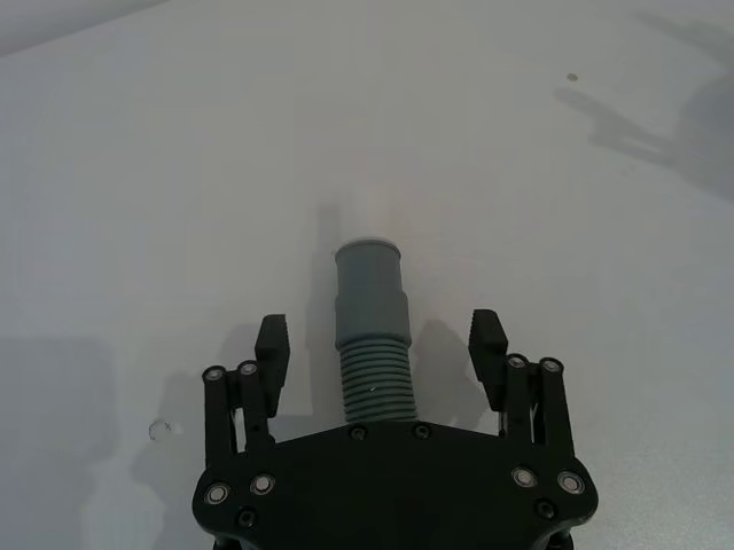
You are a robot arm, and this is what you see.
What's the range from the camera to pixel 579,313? about 18.9 cm
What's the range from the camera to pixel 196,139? about 24.2 cm
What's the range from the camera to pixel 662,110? about 24.7 cm
